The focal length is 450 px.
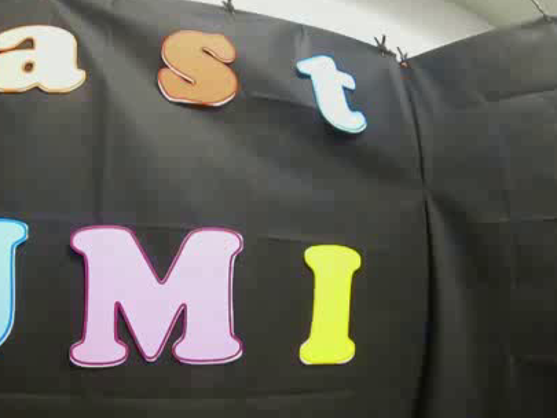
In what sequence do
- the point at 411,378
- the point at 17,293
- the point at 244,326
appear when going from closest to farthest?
1. the point at 17,293
2. the point at 244,326
3. the point at 411,378

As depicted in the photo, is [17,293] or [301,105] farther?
[301,105]

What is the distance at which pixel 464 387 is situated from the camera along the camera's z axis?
3.130 feet

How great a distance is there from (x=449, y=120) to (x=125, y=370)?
1.072 meters

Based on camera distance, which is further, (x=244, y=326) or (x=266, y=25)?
(x=266, y=25)

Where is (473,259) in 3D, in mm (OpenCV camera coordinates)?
(501, 103, 1024)

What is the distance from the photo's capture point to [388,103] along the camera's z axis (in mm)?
1169

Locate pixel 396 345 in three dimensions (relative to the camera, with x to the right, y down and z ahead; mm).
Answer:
(303, 338, 998)

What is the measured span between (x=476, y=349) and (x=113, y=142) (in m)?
0.972

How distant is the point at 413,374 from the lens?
3.319 ft

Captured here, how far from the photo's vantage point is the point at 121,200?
797mm

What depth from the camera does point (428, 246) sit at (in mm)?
1102

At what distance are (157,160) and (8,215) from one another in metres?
0.310

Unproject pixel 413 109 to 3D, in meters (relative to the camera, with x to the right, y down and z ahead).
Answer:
(0.411, -0.332, 1.211)

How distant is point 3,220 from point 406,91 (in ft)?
3.638

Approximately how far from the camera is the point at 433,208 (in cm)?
112.5

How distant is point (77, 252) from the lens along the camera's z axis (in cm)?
73.3

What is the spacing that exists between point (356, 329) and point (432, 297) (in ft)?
0.846

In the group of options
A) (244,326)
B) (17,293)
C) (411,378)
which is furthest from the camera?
(411,378)

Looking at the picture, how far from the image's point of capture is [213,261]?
0.840 meters

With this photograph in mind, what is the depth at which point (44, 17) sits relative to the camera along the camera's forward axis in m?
0.821

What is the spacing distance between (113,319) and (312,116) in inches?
26.89

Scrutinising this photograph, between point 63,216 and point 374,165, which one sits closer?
point 63,216
